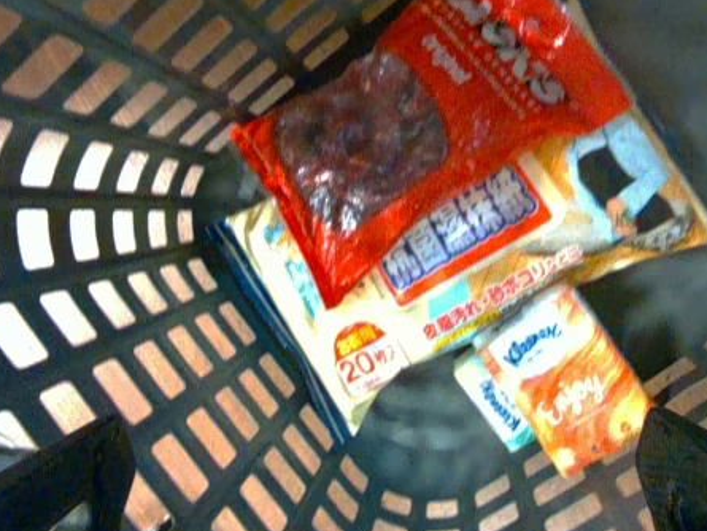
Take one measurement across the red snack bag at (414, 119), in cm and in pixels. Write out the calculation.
True size ≈ 15.9 cm
Edges: (280, 210), (567, 17)
Size in the image = √((567 − 280)² + (210 − 17)²) = 346 px
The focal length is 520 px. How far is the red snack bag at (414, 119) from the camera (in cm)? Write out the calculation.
Distance = focal length × true size ÷ size in the image = 520 × 15.9 ÷ 346 = 23.9 cm
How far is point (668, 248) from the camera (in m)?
0.238
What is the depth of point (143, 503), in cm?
17.1
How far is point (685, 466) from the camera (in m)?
0.081
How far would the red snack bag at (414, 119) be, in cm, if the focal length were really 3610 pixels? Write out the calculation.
Distance = focal length × true size ÷ size in the image = 3610 × 15.9 ÷ 346 = 165.9 cm
